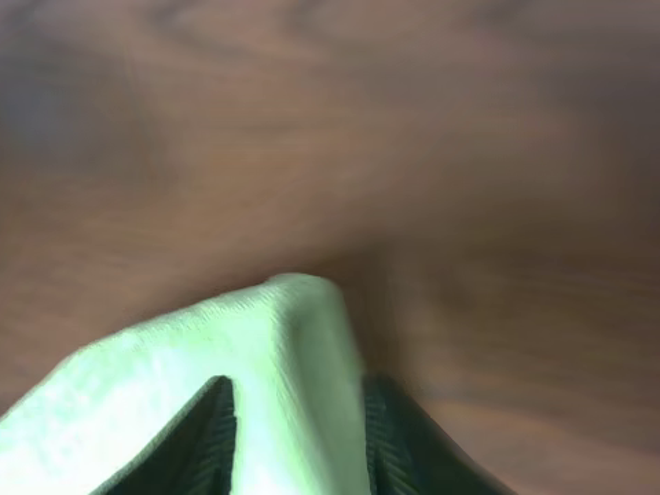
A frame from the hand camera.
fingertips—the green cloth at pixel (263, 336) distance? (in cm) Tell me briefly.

Distance from the fingertips to the green cloth: 8.8 centimeters.

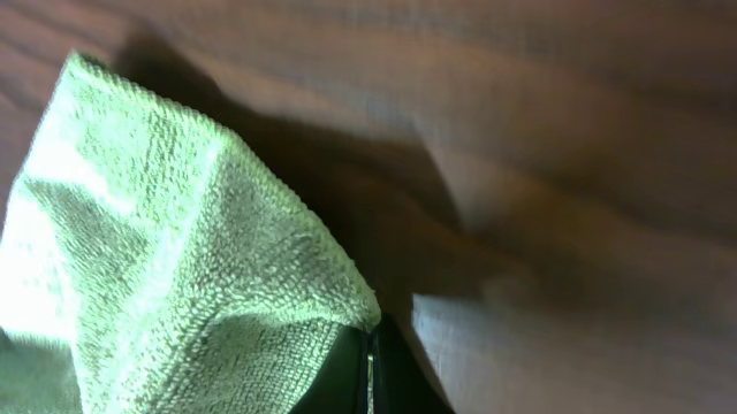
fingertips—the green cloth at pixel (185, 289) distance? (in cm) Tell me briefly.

Distance from the fingertips to the green cloth: 5.7 centimeters.

